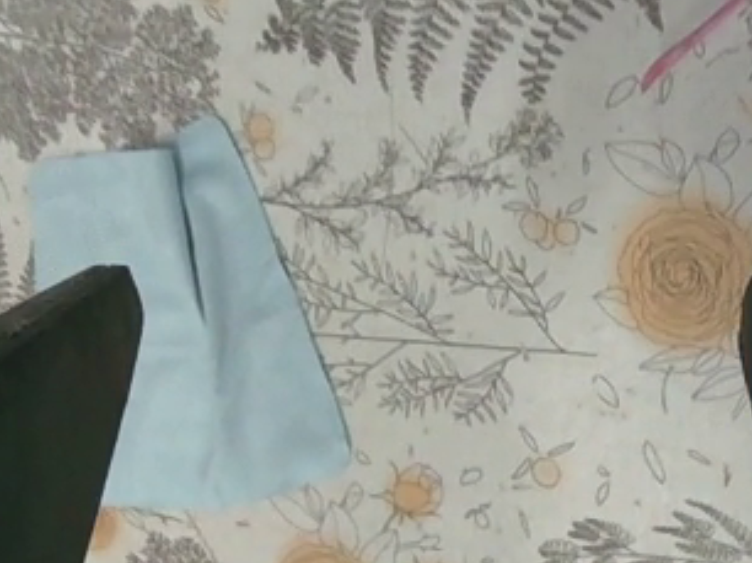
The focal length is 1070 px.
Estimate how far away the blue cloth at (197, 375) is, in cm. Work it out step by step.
True size ≈ 13.3 cm
Edge pixels: (128, 153), (237, 503)
Size in the image = sqrt((237 - 128)^2 + (503 - 153)^2) = 367 px
Distance = focal length * true size / size in the image = 1070 * 13.3 / 367 = 38.8 cm
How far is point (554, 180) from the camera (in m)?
0.328
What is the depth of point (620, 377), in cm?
32.1
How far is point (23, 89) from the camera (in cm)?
41.7
